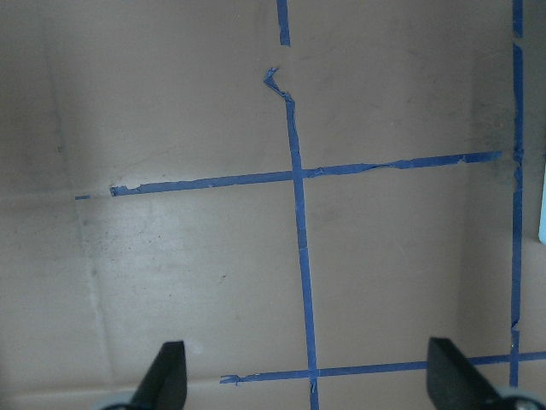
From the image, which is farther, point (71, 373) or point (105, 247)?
point (71, 373)

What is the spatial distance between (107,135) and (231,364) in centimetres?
30.3

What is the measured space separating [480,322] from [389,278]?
121mm

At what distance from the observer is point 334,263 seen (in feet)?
1.480

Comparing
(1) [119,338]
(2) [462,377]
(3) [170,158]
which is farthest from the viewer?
(1) [119,338]

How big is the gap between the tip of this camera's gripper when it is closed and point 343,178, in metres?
0.293

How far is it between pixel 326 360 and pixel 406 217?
19.5 centimetres

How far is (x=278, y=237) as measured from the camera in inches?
17.60

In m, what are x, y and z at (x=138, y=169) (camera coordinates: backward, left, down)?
(-0.437, 0.155, -0.036)

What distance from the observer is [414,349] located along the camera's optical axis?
18.43 inches

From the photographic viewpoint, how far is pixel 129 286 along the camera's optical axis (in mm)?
462

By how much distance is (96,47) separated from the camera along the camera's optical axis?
414mm

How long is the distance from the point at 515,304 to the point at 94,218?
494 millimetres

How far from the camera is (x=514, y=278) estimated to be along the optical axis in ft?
1.474

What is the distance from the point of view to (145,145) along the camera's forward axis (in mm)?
432

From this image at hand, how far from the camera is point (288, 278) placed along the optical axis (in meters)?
0.455

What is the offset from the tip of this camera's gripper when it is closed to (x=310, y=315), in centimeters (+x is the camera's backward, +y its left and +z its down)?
(-30.4, -2.8, 7.3)

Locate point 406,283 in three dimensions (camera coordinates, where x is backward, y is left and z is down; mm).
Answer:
(-453, -147, 93)

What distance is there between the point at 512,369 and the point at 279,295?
0.964 ft

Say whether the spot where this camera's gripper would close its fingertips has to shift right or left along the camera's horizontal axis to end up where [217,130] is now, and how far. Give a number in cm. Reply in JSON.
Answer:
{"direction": "left", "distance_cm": 7.6}

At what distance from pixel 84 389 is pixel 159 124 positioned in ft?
1.123

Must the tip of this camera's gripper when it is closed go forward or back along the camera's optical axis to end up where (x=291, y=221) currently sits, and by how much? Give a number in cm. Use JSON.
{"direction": "forward", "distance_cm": 28.4}

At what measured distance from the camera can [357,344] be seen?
46.8 cm

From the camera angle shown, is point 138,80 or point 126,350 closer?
point 138,80

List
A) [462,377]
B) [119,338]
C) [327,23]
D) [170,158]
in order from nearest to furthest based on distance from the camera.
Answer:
[462,377] → [327,23] → [170,158] → [119,338]

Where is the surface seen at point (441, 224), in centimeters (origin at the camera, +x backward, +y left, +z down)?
(-44.0, -18.2, 2.4)
